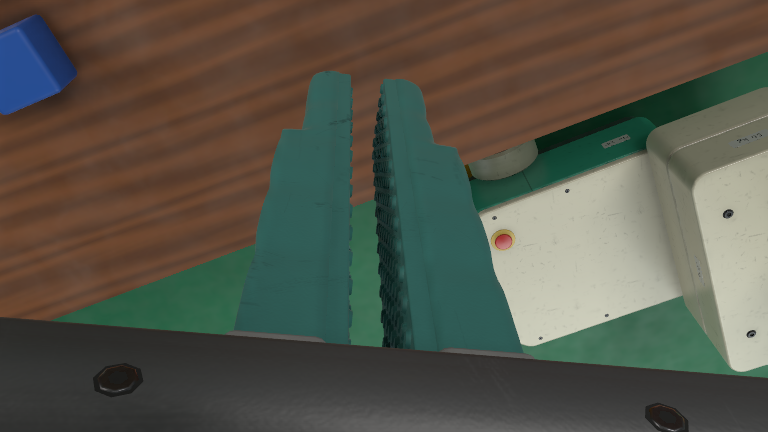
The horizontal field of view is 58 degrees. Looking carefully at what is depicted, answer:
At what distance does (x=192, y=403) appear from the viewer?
0.07 m

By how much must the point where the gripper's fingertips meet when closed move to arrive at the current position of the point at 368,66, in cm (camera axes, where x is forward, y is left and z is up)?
(32.4, 0.5, 8.3)

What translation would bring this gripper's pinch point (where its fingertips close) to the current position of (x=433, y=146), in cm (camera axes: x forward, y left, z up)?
(-4.5, -1.8, -1.4)

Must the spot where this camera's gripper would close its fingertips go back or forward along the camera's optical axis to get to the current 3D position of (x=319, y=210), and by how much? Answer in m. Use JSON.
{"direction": "back", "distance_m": 0.079}

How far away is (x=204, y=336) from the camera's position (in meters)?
0.08

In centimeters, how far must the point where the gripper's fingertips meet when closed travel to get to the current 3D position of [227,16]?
33.9

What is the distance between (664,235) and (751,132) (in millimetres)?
302

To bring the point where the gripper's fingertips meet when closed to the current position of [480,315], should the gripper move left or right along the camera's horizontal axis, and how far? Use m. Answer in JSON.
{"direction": "right", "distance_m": 0.021}

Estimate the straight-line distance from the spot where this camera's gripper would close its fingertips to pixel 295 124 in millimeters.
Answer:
353

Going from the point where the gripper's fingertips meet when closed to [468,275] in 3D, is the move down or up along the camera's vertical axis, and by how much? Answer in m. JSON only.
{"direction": "down", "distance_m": 0.040}

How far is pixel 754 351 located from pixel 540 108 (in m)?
0.95

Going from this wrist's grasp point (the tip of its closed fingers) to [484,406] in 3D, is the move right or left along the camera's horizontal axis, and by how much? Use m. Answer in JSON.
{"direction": "right", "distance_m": 0.017}

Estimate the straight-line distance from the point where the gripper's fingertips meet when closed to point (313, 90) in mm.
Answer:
25

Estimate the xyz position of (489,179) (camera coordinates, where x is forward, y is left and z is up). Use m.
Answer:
(1.406, -0.212, 0.073)

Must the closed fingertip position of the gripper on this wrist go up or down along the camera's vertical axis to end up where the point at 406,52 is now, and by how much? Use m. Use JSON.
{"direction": "up", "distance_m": 0.093}

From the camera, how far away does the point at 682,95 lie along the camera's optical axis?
1.46 m

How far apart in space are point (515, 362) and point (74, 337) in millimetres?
49

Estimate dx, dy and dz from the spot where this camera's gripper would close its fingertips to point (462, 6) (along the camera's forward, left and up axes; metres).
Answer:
(0.304, -0.064, 0.123)

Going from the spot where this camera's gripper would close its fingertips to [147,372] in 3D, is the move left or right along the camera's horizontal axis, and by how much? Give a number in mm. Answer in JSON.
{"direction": "left", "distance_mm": 18}

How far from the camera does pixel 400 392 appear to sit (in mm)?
75
